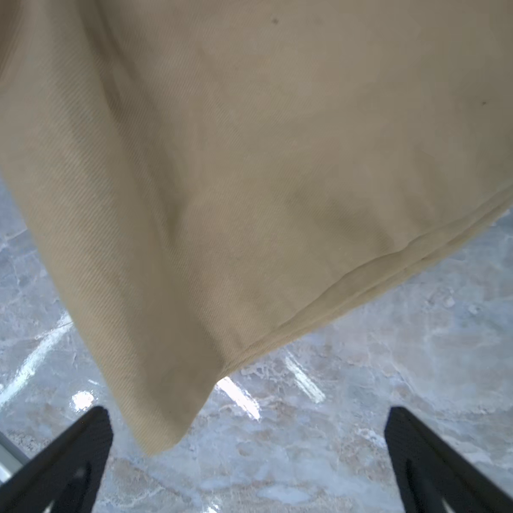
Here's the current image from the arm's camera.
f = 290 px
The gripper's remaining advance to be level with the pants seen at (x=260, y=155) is 0.103 metres.
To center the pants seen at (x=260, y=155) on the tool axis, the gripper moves 0.001 metres right and 0.063 metres up.
